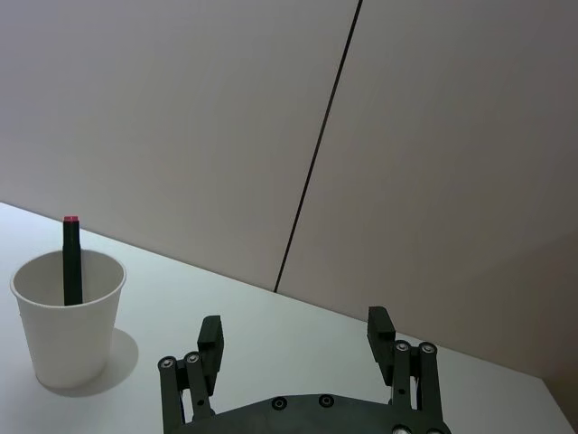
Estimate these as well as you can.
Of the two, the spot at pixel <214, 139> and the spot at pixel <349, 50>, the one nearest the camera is the spot at pixel <349, 50>.
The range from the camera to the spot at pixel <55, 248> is 0.50 m.
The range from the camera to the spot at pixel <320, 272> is 0.50 m.
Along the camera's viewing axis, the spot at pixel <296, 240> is 0.49 m out.
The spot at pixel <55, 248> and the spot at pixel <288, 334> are 0.35 m apart.
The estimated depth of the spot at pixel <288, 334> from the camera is 0.45 m.
